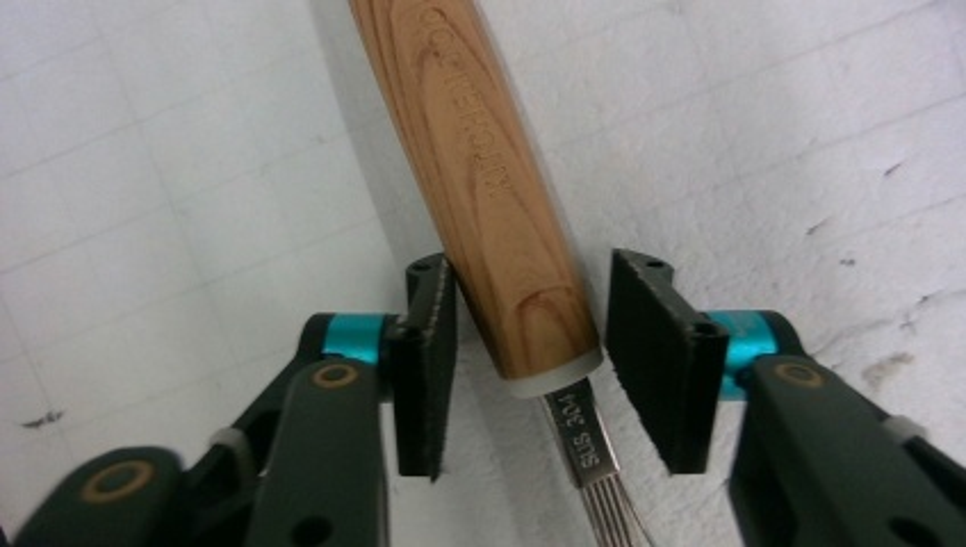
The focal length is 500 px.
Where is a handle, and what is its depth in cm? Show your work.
Location: (424, 37)
Opposite edges: (428, 205), (535, 163)
Size in the image = √((535 − 428)² + (205 − 163)²) = 115 px
Actual size ≈ 2.3 cm
Distance from the camera = focal length × actual size / size in the image = 500 × 2.3 / 115 = 10.0 cm
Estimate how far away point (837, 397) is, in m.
0.06
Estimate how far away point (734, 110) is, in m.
0.10
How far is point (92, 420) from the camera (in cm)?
11.8
